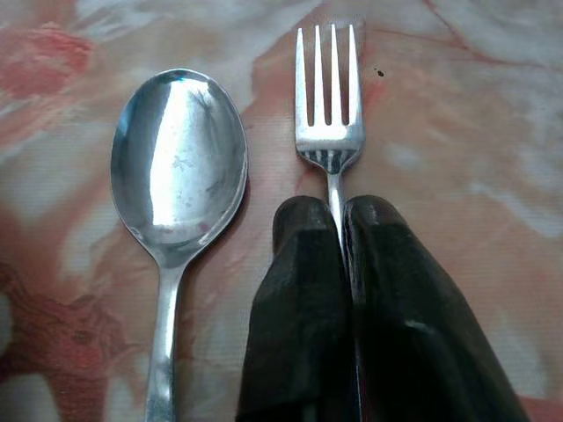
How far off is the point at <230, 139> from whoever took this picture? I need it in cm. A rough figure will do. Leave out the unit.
11
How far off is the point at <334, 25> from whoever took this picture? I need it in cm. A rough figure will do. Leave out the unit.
16
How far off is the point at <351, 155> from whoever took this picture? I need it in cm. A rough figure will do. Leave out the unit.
12
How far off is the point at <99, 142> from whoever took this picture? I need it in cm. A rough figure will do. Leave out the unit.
12
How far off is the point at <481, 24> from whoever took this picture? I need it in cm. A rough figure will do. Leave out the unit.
16
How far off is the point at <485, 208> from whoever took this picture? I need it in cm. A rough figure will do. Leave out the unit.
12
